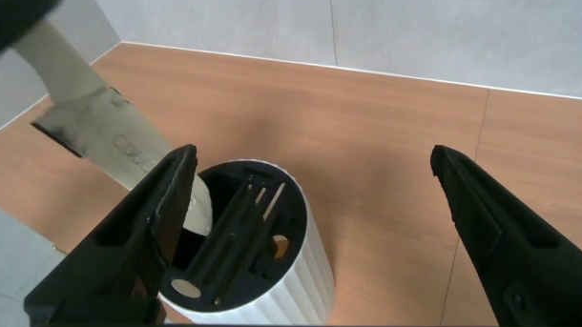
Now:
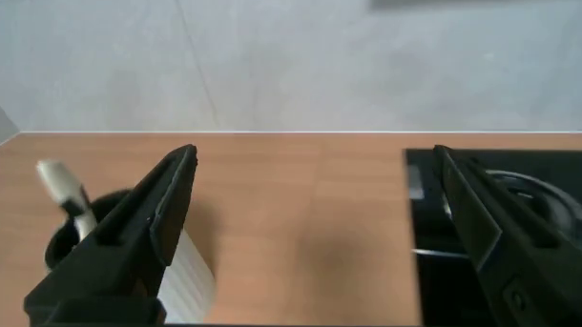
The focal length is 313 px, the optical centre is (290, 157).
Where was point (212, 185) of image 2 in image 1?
[329, 142]
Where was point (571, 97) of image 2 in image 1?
out of view
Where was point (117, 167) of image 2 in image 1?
[217, 98]
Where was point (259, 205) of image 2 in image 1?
[392, 183]
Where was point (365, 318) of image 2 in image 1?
out of view
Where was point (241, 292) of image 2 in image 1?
[368, 305]
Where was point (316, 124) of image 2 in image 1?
[477, 76]
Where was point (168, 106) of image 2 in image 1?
[279, 28]
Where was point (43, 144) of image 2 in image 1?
[143, 58]
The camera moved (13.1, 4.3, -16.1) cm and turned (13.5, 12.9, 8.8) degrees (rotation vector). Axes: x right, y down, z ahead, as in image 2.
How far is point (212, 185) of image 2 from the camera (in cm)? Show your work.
Same point in image 1: (329, 142)
Lens distortion: small
With the camera's turn undone = (329, 142) rotated by (-13.5, -12.9, -8.8) degrees = (261, 216)
Parallax in x = 261 - 212 = 49 px
Pixels from centre = 261 - 290 = -29 px
Depth = (focal length * move right - pixels from centre * move ahead) / parallax = (313 * 13.1 - (-29) * (-16.1)) / 49 = (4100.3 - 466.9) / 49 = 3633.4 / 49 = 74.2 cm
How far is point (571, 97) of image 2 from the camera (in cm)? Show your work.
Same point in image 1: out of view, so can't triangulate
Depth ≈ 69.0 cm
